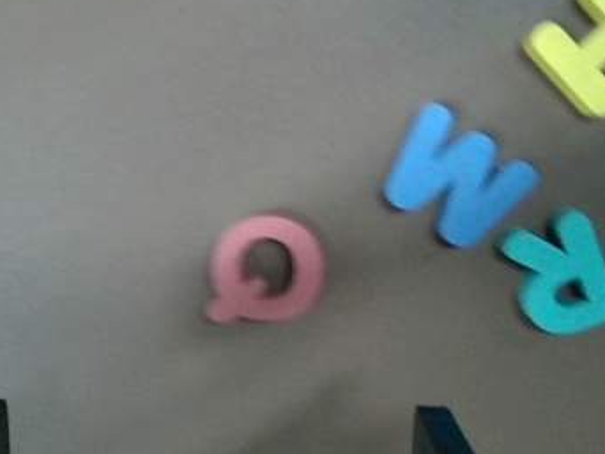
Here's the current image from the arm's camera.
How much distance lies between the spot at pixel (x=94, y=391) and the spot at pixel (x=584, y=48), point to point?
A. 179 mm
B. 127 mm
A

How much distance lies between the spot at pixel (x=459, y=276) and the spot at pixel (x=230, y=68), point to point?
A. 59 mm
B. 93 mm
B

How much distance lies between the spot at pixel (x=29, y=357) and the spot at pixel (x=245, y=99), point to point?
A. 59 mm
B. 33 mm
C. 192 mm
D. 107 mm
D

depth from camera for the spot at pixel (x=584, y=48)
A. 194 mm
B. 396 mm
A

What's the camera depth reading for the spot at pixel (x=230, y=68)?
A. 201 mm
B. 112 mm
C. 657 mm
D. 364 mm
A

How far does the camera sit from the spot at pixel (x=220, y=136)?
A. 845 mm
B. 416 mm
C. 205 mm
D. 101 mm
C

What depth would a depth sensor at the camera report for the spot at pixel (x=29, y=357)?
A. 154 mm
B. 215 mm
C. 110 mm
B

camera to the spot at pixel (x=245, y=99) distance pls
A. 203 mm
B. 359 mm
A

